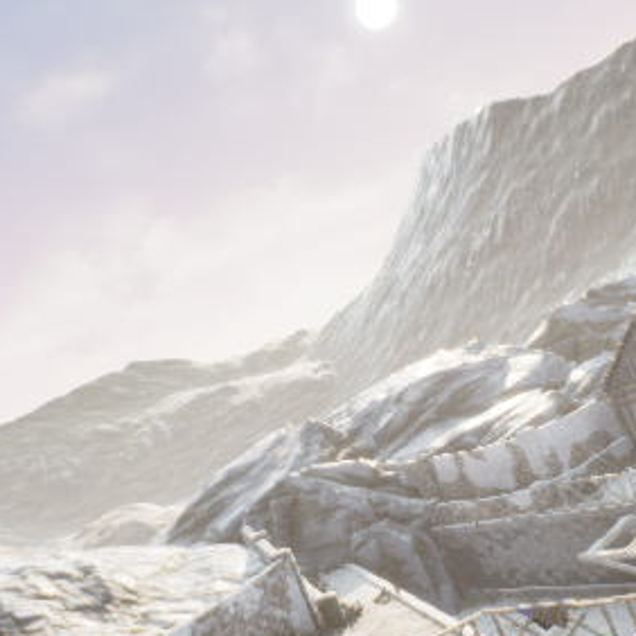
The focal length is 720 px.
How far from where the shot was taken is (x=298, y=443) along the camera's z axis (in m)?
42.0

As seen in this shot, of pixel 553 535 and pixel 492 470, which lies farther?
pixel 492 470

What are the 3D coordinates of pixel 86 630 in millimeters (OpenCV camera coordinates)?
(-7796, 10737, 23540)

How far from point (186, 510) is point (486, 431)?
19456mm

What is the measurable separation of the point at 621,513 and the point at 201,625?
1523 cm

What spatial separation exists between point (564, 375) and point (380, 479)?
15.5 meters

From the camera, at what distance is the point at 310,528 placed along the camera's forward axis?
34.1 meters

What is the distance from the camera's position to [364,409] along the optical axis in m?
47.8

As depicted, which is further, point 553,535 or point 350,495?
point 350,495

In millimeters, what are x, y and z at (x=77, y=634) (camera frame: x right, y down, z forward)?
(-7925, 10652, 23019)

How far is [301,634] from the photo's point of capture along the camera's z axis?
936 inches

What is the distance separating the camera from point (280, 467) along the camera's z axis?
40.7 metres

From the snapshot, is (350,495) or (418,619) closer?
(418,619)

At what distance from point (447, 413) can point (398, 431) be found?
3.30 metres

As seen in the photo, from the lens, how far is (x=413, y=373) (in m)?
49.1

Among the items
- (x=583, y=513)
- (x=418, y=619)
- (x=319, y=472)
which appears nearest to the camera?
(x=418, y=619)

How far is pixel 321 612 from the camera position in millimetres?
24361

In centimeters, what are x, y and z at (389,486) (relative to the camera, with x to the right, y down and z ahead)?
(360, 872, 3537)

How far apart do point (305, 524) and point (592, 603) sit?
20312 mm

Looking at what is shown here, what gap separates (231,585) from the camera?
28.4 meters

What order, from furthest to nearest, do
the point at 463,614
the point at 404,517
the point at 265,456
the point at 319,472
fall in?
1. the point at 265,456
2. the point at 319,472
3. the point at 404,517
4. the point at 463,614

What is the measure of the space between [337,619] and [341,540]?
8584 mm

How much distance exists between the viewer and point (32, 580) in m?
28.7
